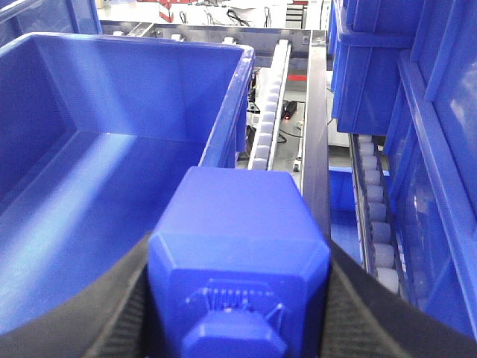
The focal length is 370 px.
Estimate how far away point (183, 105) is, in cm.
57.4
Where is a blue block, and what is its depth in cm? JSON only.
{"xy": [239, 251], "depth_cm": 8.5}
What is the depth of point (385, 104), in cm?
56.6
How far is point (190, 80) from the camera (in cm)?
54.5
